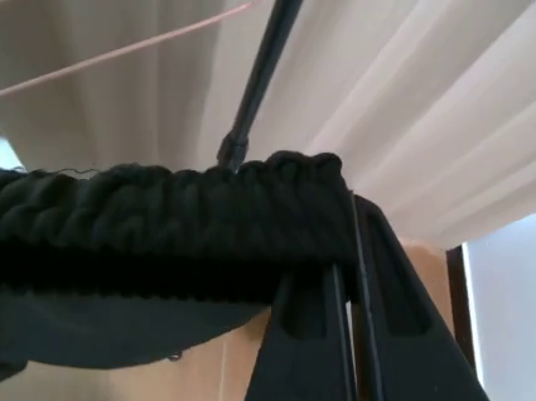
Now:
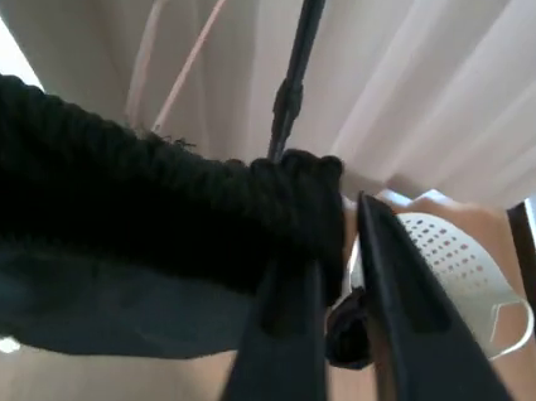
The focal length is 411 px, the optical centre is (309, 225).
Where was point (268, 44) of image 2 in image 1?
[223, 76]
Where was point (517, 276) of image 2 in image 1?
[450, 316]
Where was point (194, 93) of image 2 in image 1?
[145, 109]
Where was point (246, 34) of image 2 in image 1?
[202, 63]
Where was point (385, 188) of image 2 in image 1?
hidden
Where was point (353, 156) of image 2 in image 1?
hidden
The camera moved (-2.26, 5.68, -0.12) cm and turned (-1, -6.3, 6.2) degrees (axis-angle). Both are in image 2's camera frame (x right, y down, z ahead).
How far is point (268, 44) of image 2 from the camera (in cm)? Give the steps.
Match in image 1: (223, 76)
Lens distortion: small
Corrected for the turn = (223, 76) rotated by (1, 6.3, -6.2) degrees = (253, 78)
Disparity in y = 78 - 44 = 34 px
Pixels from centre = 78 - 225 = -147 px
Depth = (focal length × move down - pixels from centre × move ahead) / disparity = (411 × 5.68 - (-147) × (-0.12)) / 34 = (2334.48 - 17.64) / 34 = 2316.84 / 34 = 68.1 cm
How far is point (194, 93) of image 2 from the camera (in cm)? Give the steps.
Match in image 1: (145, 109)
Lens distortion: small
Corrected for the turn = (145, 109) rotated by (1, 6.3, -6.2) degrees = (183, 121)
Disparity in y = 121 - 93 = 28 px
Pixels from centre = 121 - 225 = -104 px
Depth = (focal length × move down - pixels from centre × move ahead) / disparity = (411 × 5.68 - (-104) × (-0.12)) / 28 = (2334.48 - 12.48) / 28 = 2322 / 28 = 82.9 cm
